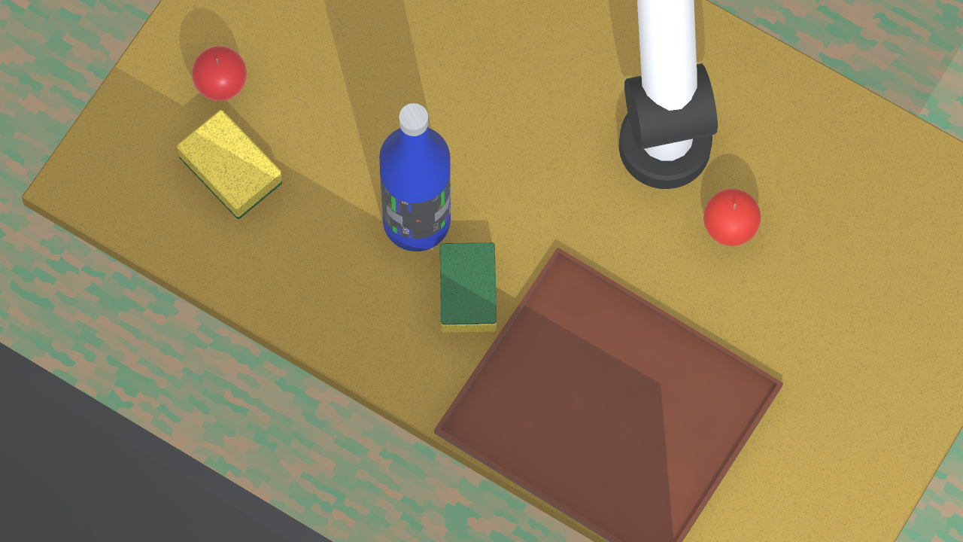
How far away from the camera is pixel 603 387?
3.784m

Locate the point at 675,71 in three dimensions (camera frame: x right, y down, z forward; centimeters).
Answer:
(20.9, -21.4, 369.0)

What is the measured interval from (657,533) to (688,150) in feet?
1.436

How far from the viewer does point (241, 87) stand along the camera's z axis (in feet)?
12.720

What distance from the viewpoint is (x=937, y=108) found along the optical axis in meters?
4.881

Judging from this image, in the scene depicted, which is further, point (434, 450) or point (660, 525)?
point (434, 450)

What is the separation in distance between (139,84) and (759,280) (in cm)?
73.7

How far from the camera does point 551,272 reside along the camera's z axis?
3.830 metres

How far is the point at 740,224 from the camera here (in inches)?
149.48

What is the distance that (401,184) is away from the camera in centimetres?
366.2

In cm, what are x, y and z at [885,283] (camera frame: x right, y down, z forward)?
(45.1, 1.4, 383.2)

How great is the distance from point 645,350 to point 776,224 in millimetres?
212

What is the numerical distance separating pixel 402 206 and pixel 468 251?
12.4cm

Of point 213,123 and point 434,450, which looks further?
point 434,450

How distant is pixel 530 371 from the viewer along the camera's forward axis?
3790 mm

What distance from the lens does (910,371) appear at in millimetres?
3797
